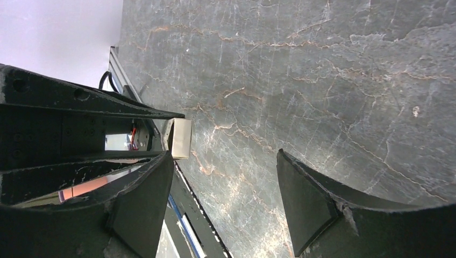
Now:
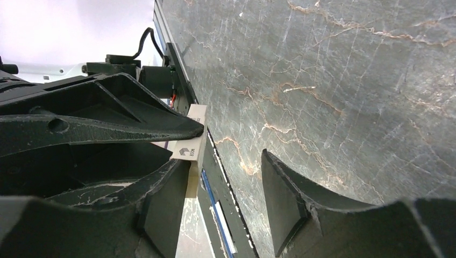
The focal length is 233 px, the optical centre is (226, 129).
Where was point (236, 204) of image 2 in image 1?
[200, 207]
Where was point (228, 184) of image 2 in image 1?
[192, 192]
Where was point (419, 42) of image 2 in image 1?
[292, 46]
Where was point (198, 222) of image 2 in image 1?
[166, 247]
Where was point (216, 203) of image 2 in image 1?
[183, 216]
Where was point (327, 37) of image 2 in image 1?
[246, 53]
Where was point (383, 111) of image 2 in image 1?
[284, 90]
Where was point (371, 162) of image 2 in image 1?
[284, 125]
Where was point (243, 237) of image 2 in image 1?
[210, 237]
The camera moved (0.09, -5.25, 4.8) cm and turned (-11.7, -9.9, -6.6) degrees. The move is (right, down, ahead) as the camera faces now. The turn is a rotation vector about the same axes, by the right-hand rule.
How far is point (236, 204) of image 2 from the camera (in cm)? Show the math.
Match in image 1: (200, 207)
Lens distortion: small
Without the rotation = (200, 207) rotated by (11.7, 9.9, 6.6) degrees = (235, 155)
Disparity in y = 155 - 204 = -49 px
Pixels from centre = 155 - 129 = 26 px
Depth = (focal length * move down - pixels from centre * move ahead) / disparity = (233 * (-5.25) - 26 * 4.8) / (-49) = (-1223.25 - 124.8) / (-49) = -1348.05 / (-49) = 27.5 cm
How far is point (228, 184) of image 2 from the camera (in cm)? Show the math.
Match in image 1: (192, 192)
Lens distortion: small
Without the rotation = (192, 192) rotated by (11.7, 9.9, 6.6) degrees = (229, 141)
Disparity in y = 141 - 184 = -43 px
Pixels from centre = 141 - 129 = 12 px
Depth = (focal length * move down - pixels from centre * move ahead) / disparity = (233 * (-5.25) - 12 * 4.8) / (-43) = (-1223.25 - 57.6) / (-43) = -1280.85 / (-43) = 29.8 cm
